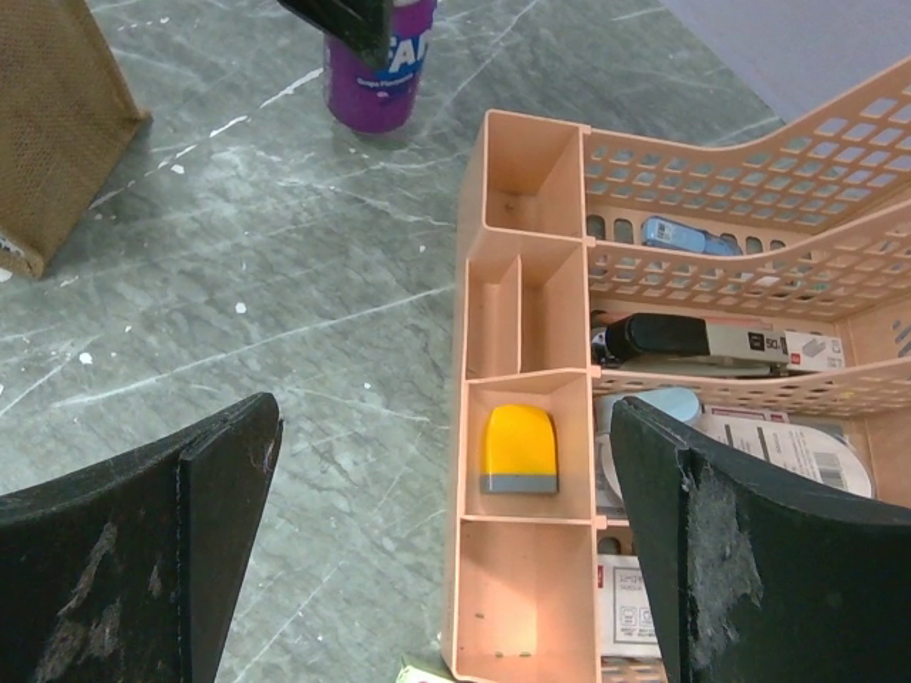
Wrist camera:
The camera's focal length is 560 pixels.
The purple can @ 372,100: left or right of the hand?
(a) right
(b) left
(b) left
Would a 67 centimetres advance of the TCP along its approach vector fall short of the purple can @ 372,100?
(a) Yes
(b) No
(b) No
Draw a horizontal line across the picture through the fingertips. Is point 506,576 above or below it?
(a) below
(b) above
(a) below
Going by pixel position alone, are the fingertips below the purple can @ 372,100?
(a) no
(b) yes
(b) yes
